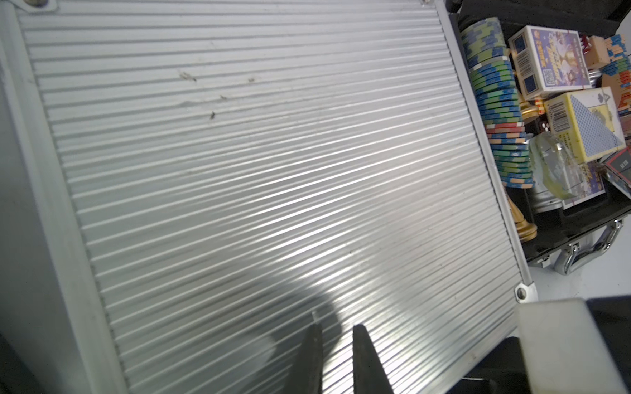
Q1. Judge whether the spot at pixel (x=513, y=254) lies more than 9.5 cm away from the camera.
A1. yes

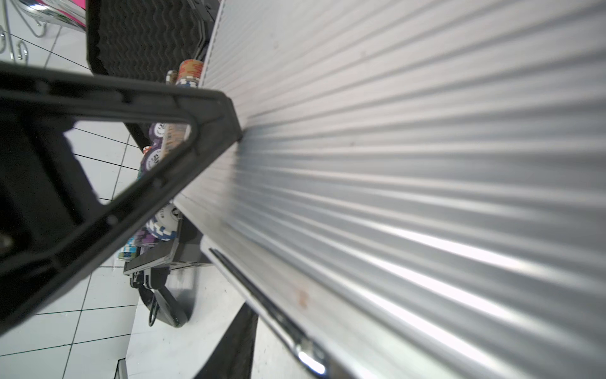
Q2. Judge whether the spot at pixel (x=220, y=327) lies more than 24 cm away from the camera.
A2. no

